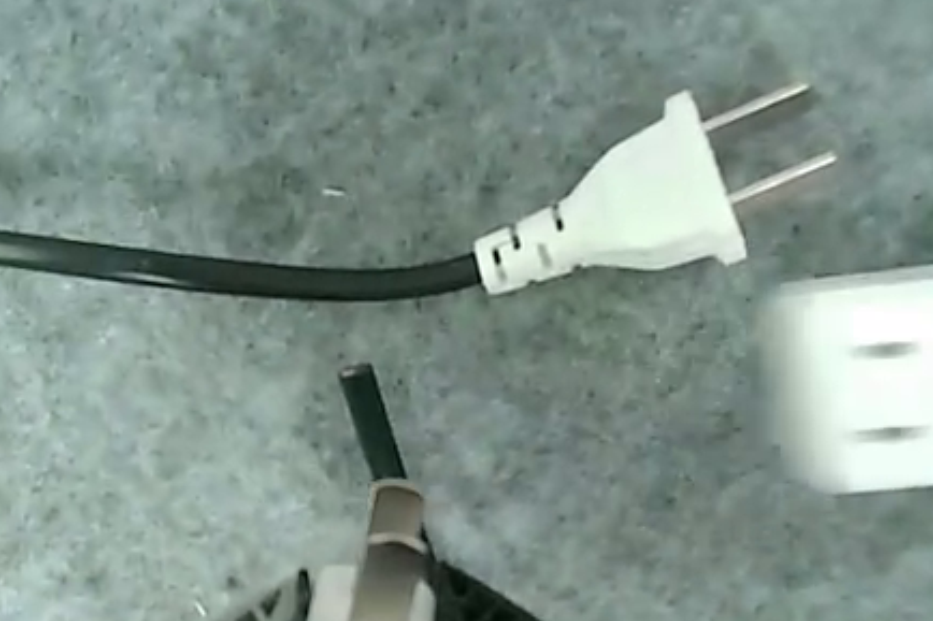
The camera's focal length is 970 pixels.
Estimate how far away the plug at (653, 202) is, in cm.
13.9
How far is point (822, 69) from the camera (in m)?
0.146
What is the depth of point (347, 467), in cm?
16.9
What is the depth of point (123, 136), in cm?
16.1
